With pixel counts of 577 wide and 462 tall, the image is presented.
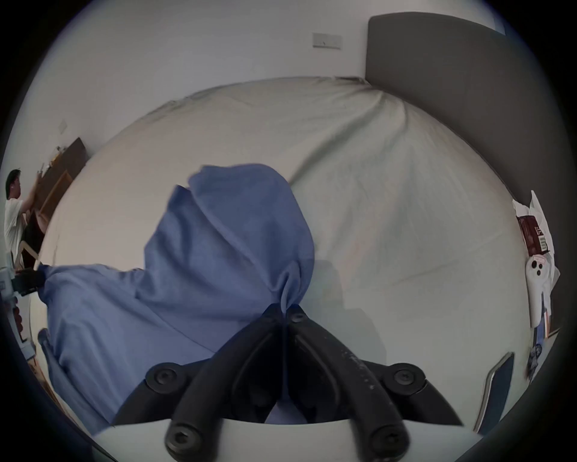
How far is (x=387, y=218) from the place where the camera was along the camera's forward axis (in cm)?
15.2

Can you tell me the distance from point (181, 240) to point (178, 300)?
0.058m

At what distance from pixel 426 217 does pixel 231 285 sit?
210mm

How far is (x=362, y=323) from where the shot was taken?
0.104 meters

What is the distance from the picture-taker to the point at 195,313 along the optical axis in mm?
114

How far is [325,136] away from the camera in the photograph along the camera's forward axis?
0.785ft

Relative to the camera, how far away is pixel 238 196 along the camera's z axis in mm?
171

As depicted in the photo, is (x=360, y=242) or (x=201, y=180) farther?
(x=201, y=180)

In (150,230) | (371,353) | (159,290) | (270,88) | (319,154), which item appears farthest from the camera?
(270,88)

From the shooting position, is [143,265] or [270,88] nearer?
[143,265]

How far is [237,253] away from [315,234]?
0.221ft

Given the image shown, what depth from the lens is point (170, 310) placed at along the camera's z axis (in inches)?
4.51

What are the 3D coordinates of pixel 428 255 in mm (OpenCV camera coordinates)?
(136, 23, 129)

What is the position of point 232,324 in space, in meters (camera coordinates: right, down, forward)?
(-0.041, 0.068, 0.108)

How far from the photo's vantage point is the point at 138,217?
16.7 centimetres

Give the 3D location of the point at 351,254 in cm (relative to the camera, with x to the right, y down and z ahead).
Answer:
(5.2, 1.9, 13.4)

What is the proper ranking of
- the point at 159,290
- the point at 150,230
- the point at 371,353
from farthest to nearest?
the point at 150,230
the point at 159,290
the point at 371,353

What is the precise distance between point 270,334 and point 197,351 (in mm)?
84

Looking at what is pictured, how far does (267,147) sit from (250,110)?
0.694ft

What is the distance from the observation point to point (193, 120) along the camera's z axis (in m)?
0.350

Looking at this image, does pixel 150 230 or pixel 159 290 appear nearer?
pixel 159 290

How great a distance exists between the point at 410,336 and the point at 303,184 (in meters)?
0.176

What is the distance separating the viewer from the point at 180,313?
11.4 centimetres
